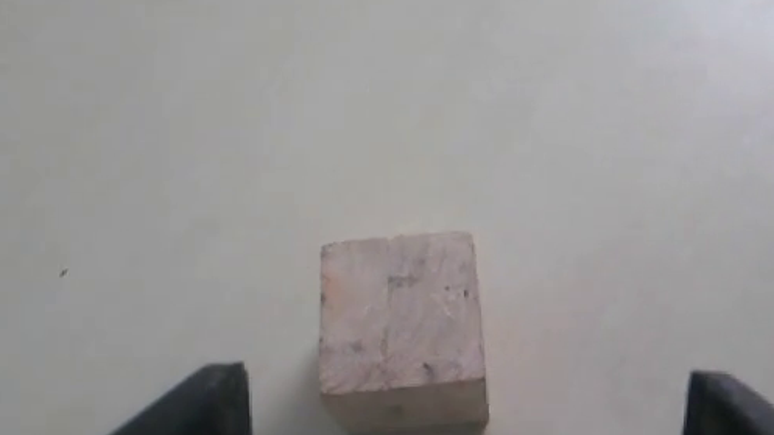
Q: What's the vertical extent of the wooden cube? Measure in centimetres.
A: 4
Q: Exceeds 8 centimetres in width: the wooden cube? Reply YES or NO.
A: NO
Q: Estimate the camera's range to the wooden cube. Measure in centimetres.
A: 18
